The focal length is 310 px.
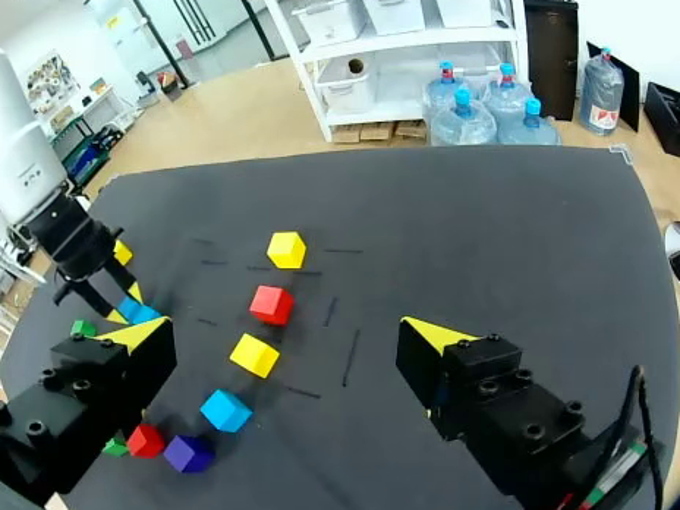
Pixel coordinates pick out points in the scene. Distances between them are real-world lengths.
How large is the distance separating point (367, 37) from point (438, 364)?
152.7 centimetres

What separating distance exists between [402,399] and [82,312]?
21.17 inches

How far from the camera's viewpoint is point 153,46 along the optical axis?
10.553 ft

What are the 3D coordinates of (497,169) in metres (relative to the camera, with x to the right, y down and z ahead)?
(0.209, -0.103, 0.355)

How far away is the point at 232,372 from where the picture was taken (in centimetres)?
29.7

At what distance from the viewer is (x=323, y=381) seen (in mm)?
273

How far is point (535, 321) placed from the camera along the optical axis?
0.24 meters

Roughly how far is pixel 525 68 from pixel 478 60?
43.6 cm

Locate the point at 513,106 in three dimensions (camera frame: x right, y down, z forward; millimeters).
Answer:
(684, -525, 943)

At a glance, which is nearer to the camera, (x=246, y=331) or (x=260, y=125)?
(x=246, y=331)

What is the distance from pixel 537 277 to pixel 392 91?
5.335 feet

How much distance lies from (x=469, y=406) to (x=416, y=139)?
1650 mm

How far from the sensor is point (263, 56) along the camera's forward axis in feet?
10.64

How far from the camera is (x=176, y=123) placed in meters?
2.93

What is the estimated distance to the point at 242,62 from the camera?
11.032 ft

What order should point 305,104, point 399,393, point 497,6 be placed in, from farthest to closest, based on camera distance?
point 305,104 > point 497,6 > point 399,393

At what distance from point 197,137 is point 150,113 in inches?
85.53

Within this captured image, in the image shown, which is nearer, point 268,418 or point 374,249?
point 268,418

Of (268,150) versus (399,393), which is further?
(268,150)

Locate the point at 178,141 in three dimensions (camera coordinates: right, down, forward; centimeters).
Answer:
(-158.1, -109.8, 259.5)

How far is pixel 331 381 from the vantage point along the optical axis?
27.1 centimetres

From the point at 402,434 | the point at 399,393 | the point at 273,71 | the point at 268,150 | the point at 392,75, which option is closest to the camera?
the point at 402,434

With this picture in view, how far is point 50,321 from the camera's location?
0.42 meters
